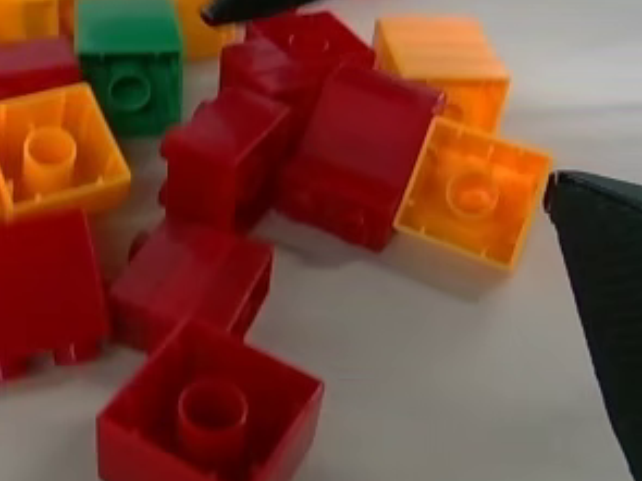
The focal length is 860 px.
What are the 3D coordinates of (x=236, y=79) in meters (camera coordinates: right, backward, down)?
(-0.024, -0.238, -0.045)

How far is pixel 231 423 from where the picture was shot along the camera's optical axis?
6.32 inches

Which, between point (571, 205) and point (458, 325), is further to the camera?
point (458, 325)

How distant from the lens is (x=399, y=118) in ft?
0.744

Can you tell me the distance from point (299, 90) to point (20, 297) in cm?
9.6

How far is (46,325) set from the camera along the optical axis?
0.177 meters

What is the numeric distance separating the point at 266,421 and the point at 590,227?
84mm

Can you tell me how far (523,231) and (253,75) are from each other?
8.2 cm

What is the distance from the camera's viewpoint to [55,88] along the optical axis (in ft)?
0.747

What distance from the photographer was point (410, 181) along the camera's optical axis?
22.5 centimetres

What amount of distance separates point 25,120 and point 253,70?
6.6 centimetres

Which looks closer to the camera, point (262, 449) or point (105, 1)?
point (262, 449)

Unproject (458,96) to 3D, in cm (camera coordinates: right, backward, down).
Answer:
(4.0, -25.6, -4.2)

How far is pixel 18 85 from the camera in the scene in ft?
0.733

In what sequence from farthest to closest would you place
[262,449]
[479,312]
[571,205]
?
1. [479,312]
2. [262,449]
3. [571,205]

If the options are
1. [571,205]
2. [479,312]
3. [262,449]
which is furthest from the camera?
[479,312]

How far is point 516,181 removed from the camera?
0.747ft

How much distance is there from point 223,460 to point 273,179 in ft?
0.298

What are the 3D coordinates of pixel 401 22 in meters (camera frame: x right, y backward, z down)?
(0.026, -0.278, -0.071)

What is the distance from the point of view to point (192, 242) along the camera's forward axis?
20.9 cm

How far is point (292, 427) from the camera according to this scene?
0.160m

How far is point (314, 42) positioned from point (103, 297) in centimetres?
11.8
